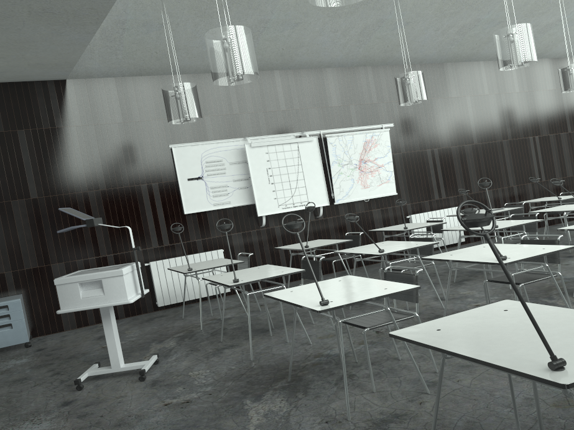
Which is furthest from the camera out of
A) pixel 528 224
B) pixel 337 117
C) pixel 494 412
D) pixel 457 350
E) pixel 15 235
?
pixel 337 117

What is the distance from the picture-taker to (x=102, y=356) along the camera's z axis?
5.52m

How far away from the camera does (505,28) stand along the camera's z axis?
5327 mm

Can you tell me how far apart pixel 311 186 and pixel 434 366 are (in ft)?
16.3

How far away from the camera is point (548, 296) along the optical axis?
522 centimetres

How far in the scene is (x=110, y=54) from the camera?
7.03 metres

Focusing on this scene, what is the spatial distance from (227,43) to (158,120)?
389cm

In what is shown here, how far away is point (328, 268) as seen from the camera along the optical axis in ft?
28.6

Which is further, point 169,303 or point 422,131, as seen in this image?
point 422,131

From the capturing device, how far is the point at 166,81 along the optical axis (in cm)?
783

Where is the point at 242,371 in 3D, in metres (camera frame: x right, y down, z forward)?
(-0.35, 1.23, 4.35)

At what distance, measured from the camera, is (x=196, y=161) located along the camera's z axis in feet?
25.9

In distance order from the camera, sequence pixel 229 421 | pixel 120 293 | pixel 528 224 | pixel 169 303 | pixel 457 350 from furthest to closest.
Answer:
pixel 169 303, pixel 528 224, pixel 120 293, pixel 229 421, pixel 457 350

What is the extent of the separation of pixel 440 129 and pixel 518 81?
2.17m

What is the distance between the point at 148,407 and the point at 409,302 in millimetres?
3045

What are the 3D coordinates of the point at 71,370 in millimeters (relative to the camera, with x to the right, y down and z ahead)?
(-2012, 1451, 5170)

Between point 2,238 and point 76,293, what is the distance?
312 centimetres

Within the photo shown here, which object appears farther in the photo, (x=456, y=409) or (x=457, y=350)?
(x=456, y=409)

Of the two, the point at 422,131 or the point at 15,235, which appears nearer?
the point at 15,235

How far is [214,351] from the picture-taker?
5.07 m

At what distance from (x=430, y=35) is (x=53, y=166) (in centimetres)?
597

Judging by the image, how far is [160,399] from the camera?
3.99m

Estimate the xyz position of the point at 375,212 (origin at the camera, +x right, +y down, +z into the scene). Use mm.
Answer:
(1467, -46, 9085)
